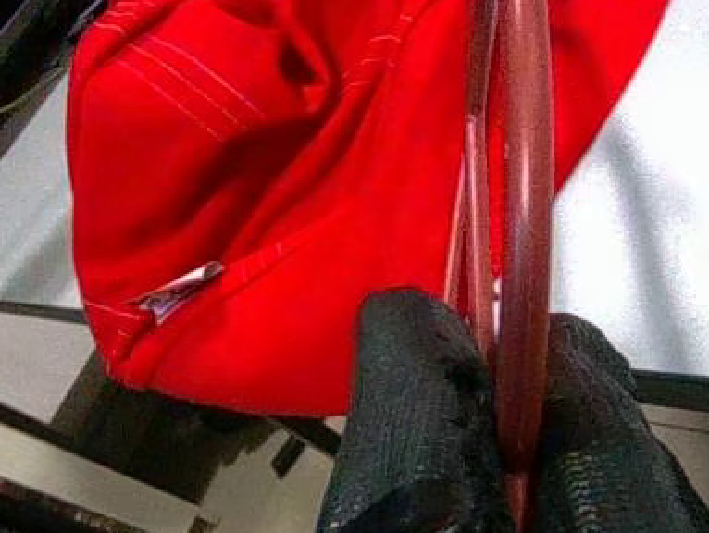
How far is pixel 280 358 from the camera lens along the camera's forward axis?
222mm

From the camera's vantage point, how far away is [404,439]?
0.06 metres

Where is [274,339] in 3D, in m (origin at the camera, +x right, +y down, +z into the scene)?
(-0.023, 0.022, 0.226)

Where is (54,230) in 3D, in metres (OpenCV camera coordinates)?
(-0.164, -0.020, 0.428)

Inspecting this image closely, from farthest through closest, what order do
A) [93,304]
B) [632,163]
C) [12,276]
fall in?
[12,276]
[93,304]
[632,163]

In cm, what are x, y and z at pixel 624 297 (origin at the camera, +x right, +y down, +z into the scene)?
(6.4, 0.7, 16.9)

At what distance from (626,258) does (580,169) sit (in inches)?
1.35

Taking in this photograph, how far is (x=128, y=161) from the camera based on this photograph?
0.25 meters

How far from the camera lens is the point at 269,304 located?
0.23 m

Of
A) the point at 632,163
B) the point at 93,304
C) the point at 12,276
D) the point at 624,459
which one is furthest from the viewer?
the point at 12,276

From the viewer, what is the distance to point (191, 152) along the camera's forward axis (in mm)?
244

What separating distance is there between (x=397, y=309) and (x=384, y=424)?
0.02 m

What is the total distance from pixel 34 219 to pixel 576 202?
36.3 centimetres

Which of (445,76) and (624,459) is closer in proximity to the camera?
(624,459)

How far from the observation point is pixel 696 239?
16.3cm

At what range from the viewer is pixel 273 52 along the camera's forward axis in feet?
0.83

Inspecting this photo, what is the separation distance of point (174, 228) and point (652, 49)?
0.16 meters

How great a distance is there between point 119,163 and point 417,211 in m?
0.11

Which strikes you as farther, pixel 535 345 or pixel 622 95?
pixel 622 95

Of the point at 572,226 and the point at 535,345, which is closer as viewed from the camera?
the point at 535,345

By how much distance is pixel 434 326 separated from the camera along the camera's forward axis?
7.7 cm

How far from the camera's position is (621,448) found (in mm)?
61
